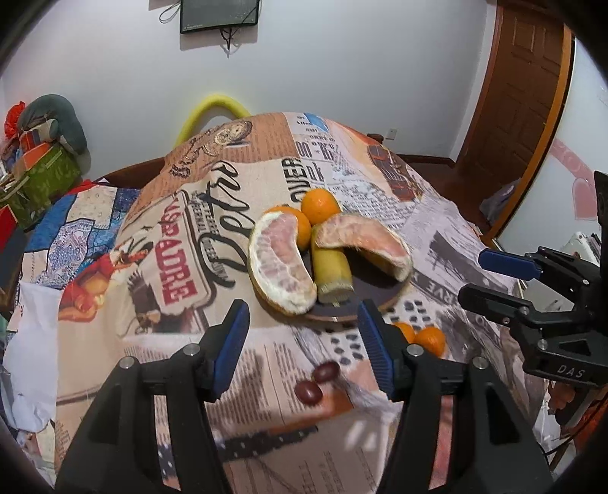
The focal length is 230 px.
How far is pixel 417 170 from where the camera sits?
175.1 centimetres

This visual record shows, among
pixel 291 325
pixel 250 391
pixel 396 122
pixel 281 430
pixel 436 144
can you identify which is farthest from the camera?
pixel 436 144

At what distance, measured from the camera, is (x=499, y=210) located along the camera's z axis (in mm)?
1222

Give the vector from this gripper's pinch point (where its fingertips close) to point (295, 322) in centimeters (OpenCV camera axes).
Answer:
(-0.9, 4.2, 9.2)

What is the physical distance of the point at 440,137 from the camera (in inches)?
68.21

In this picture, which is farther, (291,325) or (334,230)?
(334,230)

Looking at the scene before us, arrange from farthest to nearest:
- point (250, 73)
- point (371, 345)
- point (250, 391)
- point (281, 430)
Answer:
point (250, 73)
point (250, 391)
point (281, 430)
point (371, 345)

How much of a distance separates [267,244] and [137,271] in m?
0.165

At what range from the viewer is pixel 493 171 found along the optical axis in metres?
1.461

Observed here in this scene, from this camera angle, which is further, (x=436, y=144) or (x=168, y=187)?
(x=436, y=144)

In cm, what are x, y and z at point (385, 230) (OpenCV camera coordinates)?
(8.3, -1.5, 23.0)

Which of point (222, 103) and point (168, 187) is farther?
point (222, 103)

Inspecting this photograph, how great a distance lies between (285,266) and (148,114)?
4.486 feet

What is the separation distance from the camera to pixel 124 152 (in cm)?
103.2

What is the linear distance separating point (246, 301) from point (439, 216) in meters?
0.351

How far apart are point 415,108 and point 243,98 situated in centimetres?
128.2

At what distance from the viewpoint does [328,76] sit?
3.741ft

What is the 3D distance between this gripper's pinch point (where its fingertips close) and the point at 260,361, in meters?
0.097

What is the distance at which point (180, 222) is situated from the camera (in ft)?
0.930

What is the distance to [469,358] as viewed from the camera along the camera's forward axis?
18.9cm

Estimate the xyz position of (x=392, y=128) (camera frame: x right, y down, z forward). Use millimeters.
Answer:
(675, -903, 1552)

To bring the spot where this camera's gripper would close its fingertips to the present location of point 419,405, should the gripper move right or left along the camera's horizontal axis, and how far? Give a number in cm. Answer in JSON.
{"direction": "right", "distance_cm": 3.3}

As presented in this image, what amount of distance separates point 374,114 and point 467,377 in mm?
1733

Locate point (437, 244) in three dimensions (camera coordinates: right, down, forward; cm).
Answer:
(20.6, -0.1, 32.0)

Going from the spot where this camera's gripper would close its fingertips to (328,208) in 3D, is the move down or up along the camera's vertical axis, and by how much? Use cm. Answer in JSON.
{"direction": "up", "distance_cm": 8.2}

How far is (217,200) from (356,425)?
0.344m

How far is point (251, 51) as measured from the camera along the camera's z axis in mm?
906
